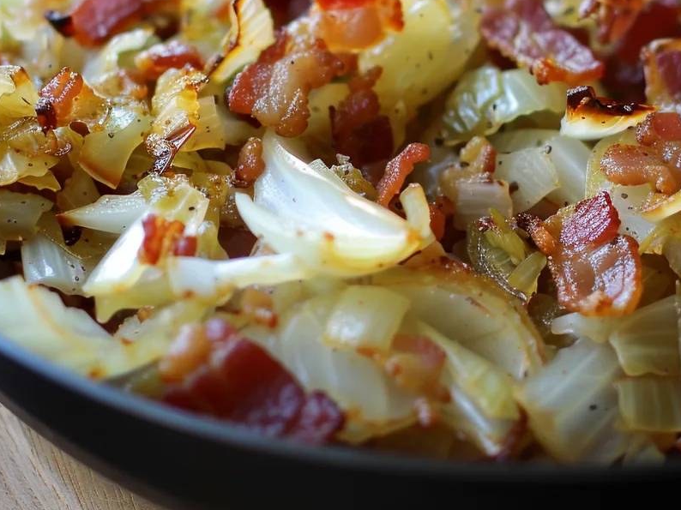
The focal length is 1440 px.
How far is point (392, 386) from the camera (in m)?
0.31
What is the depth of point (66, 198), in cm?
35.3
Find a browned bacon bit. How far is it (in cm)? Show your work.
Pixel: (244, 386)
Opposite edges: (168, 351), (339, 429)
Span in pixels = √((339 − 168)² + (429 − 351)²) = 188 px
Physical span ≈ 3.9 cm
Distance from the camera = focal length × physical span / span in pixels = 1440 × 3.9 / 188 = 29.9 cm
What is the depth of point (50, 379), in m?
0.28
